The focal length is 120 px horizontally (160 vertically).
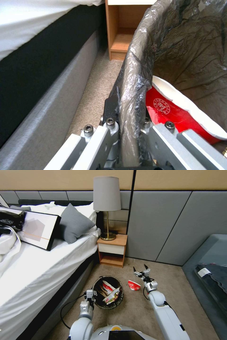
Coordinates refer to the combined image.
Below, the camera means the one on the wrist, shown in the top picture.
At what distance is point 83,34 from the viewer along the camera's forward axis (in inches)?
21.85

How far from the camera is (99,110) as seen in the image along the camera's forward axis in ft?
1.84

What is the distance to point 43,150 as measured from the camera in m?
0.36

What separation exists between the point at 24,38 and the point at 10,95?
4.34 inches

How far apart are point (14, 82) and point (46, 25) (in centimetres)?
14.7

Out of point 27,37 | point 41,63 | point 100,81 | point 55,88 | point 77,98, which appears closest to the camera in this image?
point 27,37

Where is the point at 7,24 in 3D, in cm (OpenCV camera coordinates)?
(-22.4, -9.7, 24.2)

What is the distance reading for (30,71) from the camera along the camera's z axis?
31.9 centimetres

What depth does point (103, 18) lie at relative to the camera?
0.75m

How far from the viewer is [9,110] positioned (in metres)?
0.28

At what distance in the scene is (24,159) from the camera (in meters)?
0.30

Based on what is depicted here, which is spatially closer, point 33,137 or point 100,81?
point 33,137

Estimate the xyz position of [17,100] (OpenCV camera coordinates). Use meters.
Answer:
(-0.247, 0.029, 0.295)

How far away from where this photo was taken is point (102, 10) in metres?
0.72

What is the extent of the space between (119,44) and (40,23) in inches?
21.39

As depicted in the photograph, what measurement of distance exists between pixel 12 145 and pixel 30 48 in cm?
19.3

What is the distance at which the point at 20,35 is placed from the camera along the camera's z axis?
0.27m

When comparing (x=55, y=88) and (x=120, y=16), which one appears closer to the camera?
(x=55, y=88)

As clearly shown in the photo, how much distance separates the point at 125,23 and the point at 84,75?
0.57 metres

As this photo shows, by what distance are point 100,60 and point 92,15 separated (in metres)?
0.24

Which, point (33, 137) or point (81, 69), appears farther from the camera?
point (81, 69)

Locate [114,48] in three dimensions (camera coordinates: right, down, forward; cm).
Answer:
(1.0, -18.6, 77.0)

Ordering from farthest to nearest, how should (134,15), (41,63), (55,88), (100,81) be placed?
1. (134,15)
2. (100,81)
3. (55,88)
4. (41,63)
